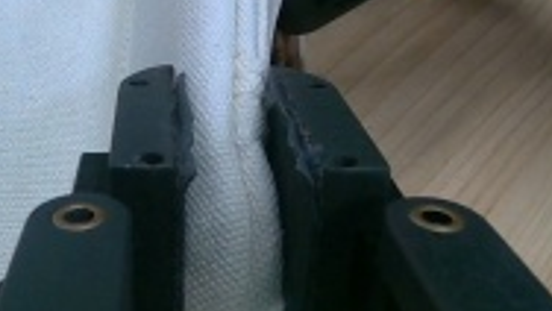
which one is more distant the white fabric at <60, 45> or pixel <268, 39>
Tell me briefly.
Looks like the white fabric at <60, 45>.

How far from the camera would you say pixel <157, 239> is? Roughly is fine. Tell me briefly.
3 in, roughly.

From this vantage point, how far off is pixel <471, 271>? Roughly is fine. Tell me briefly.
Roughly 3 in.

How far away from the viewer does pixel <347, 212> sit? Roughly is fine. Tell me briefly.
3 in.

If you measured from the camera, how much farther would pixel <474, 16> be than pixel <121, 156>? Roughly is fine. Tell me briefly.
Roughly 8 in.

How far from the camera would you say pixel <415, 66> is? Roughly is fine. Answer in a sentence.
It's roughly 10 in from the lens.

